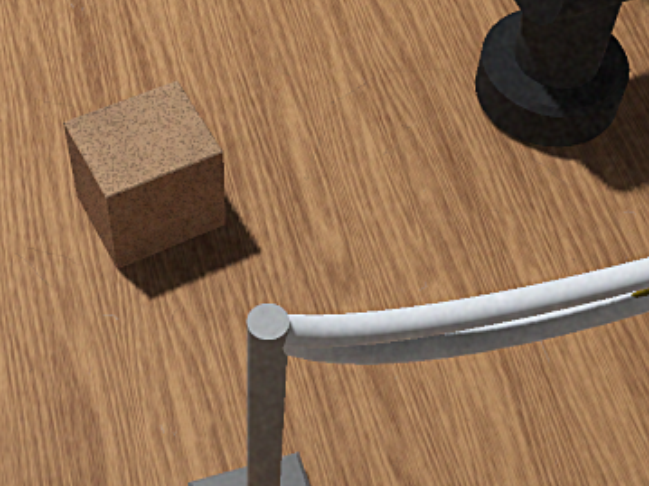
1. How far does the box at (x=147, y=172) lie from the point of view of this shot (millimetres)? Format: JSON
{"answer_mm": 628}
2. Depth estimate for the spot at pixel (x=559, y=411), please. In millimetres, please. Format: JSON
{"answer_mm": 638}
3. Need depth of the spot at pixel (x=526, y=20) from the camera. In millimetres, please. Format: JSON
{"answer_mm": 698}
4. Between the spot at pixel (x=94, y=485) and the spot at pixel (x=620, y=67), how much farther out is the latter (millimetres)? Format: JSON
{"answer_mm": 125}
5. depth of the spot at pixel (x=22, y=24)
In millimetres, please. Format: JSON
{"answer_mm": 770}
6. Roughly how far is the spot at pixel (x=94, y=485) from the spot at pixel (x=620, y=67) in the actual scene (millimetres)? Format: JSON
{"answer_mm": 383}
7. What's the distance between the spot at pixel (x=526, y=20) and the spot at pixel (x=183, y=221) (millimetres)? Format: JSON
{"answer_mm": 225}
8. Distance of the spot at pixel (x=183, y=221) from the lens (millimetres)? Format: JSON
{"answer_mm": 669}
